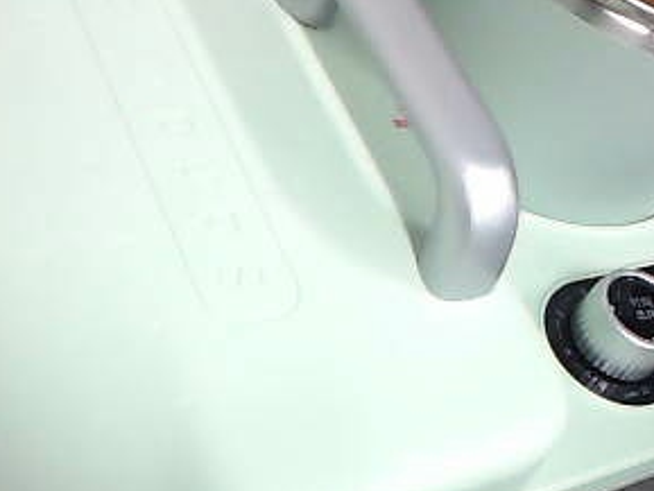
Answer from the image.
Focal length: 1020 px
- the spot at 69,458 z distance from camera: 227mm
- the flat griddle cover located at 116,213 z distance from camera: 271mm
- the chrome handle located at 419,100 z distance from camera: 283mm
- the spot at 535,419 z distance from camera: 272mm
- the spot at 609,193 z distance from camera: 360mm
